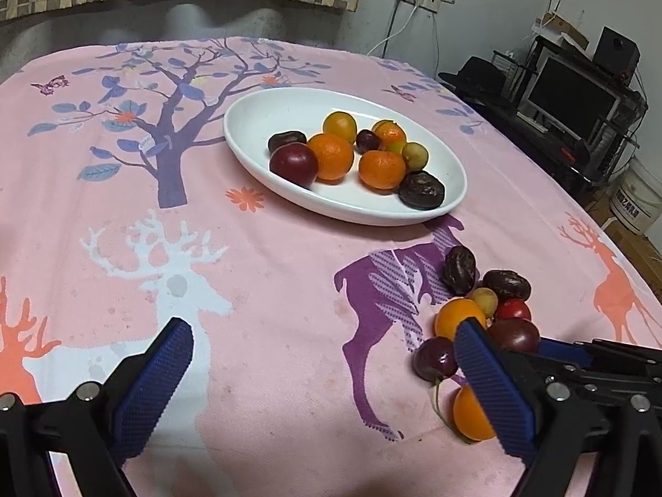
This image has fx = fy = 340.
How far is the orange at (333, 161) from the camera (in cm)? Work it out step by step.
Real span ≈ 4.3 cm
Edges: (326, 133), (339, 179)
Span in the image = √((339 - 326)² + (179 - 133)²) = 48 px
Distance = focal length · real span / span in the image = 340 · 4.3 / 48 = 30.5 cm
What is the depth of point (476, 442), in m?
0.153
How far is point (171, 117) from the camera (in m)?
0.339
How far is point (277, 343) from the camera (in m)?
0.185
